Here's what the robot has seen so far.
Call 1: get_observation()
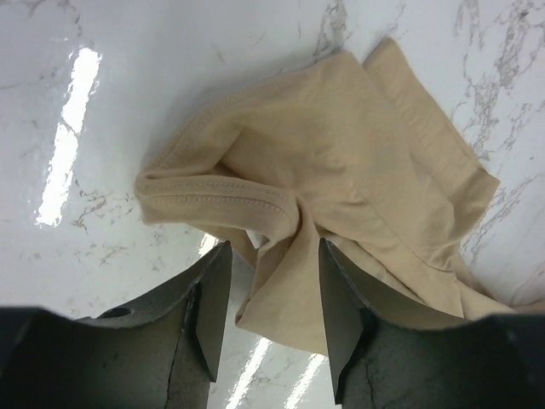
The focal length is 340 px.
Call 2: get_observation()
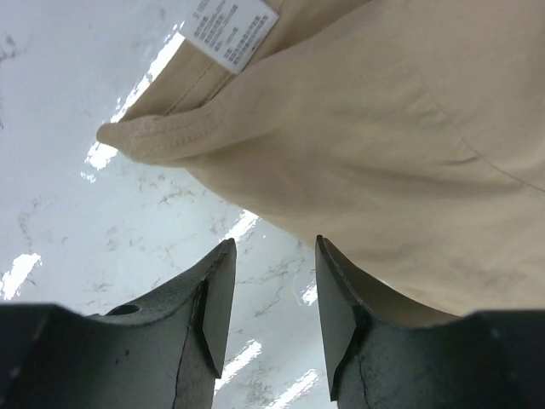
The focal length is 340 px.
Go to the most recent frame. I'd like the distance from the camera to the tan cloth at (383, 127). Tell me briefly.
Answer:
Around 0.173 m.
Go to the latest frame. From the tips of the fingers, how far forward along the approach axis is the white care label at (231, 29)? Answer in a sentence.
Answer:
It's 0.074 m.
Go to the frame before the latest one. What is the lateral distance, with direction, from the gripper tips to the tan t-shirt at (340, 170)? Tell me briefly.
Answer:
Close to 0.045 m right.
